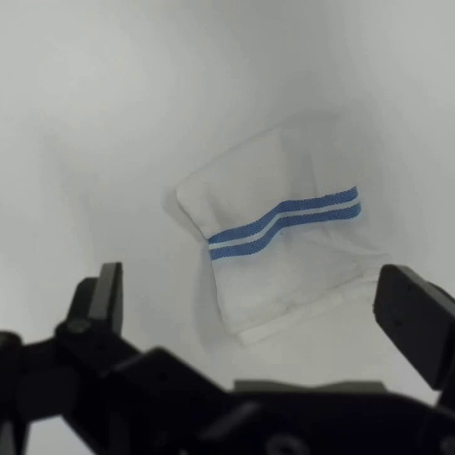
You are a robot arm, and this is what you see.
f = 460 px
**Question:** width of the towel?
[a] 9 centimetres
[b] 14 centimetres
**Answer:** b

